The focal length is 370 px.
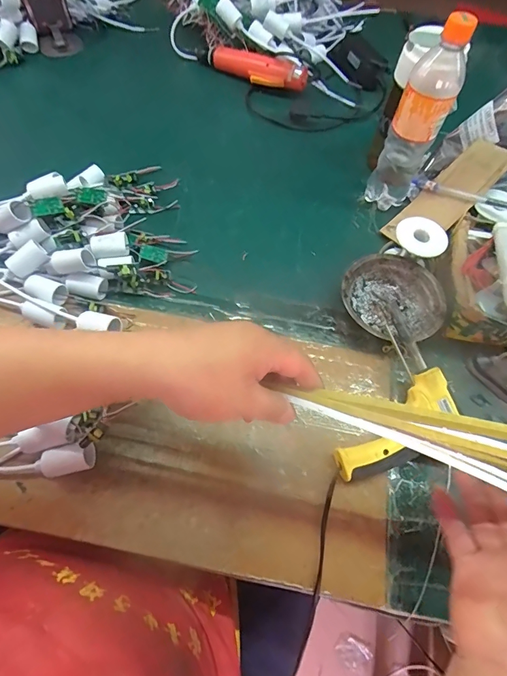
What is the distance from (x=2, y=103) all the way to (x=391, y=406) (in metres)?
0.930

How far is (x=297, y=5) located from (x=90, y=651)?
0.930 m

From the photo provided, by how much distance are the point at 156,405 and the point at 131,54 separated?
0.787 meters

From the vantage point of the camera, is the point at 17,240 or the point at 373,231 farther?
the point at 373,231

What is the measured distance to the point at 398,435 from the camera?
280 mm

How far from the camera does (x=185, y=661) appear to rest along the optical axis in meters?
0.324

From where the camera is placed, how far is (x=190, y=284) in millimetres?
514

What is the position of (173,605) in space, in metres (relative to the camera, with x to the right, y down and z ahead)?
(-0.077, 0.257, 0.361)

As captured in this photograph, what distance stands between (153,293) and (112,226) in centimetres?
10.6

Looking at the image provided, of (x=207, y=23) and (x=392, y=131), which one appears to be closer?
(x=392, y=131)

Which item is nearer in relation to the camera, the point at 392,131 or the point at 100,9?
the point at 392,131

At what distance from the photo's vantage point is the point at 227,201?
0.582 m

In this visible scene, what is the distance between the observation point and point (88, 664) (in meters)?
0.255

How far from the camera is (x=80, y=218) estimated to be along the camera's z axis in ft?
1.619

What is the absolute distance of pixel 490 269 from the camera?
0.490 m

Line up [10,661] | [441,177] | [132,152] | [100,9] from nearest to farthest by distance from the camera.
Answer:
[10,661], [441,177], [100,9], [132,152]

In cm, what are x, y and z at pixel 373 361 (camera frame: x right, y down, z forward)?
(14.9, 3.0, 46.4)

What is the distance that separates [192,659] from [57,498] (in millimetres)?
194

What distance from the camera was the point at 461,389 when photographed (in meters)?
0.455

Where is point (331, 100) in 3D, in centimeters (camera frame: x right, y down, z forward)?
(14.5, -44.1, 69.6)

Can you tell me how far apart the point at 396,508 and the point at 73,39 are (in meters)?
1.025

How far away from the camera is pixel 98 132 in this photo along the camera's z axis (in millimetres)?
889

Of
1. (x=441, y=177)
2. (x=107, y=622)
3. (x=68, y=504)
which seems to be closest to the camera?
(x=107, y=622)
